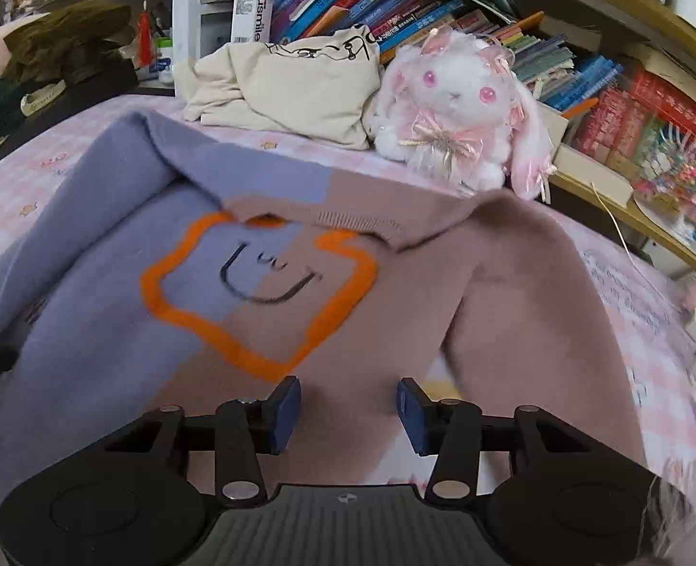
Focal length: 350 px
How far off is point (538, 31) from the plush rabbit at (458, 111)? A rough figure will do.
25 centimeters
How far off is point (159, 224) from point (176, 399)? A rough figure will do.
15 centimeters
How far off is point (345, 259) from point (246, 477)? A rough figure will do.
20 centimeters
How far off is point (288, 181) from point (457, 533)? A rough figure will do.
28 centimeters
